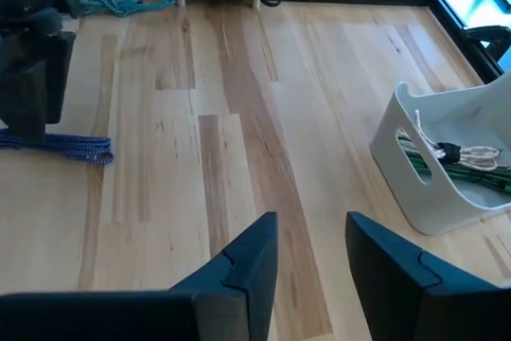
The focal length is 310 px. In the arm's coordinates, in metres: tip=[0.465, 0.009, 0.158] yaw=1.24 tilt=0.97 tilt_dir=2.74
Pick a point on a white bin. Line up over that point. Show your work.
White bin: at (470, 170)
Where the gripper would land: (276, 311)
Offset right in the image ≈ 0.206 m
Offset up in the image ≈ 0.143 m
Image right, in the arm's axes = (cos(yaw), sin(yaw)) = (cos(1.24), sin(1.24)) = (0.325, 0.946)
Image up, in the arm's axes = (-sin(yaw), cos(yaw)) = (-0.946, 0.325)
Move = offset right × image right + offset up × image up = 0.206 × (0.325, 0.946) + 0.143 × (-0.946, 0.325) = (-0.068, 0.241) m
Goal = tip + move = (0.465, 0.009) + (-0.068, 0.241) = (0.397, 0.250) m
Length of the move = √((-0.068)² + 0.241²) = 0.250 m
Lined up to begin with (within 0.02 m)? 0.250 ≥ 0.02, so no
